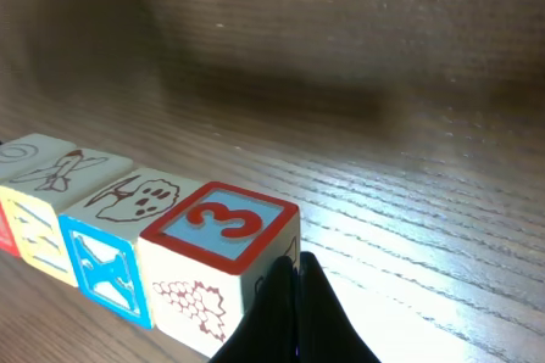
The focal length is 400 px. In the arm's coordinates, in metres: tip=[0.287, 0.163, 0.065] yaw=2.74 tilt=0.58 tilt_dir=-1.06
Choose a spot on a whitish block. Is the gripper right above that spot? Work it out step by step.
Whitish block: pixel (217, 244)
Spot straight below the gripper: (371, 213)
Offset right in the picture: about -0.013 m
Offset up in the picture: about 0.011 m, ignoring height (the point only appears below the landing spot because of the viewpoint)
Picture right, in the arm's axes = (cos(yaw), sin(yaw)) = (cos(2.74), sin(2.74)) = (-0.920, 0.391)
Picture up, in the arm's axes = (-sin(yaw), cos(yaw)) = (-0.391, -0.920)
Move = offset right * picture right + offset up * picture up = -0.013 * (-0.920, 0.391) + 0.011 * (-0.391, -0.920) = (0.008, -0.015) m
Goal = tip + move = (0.287, 0.163) + (0.008, -0.015) = (0.295, 0.148) m
Distance to move = sqrt(0.008^2 + (-0.015)^2) = 0.017 m
Lined up (within 0.02 m)? 0.017 < 0.02, so yes
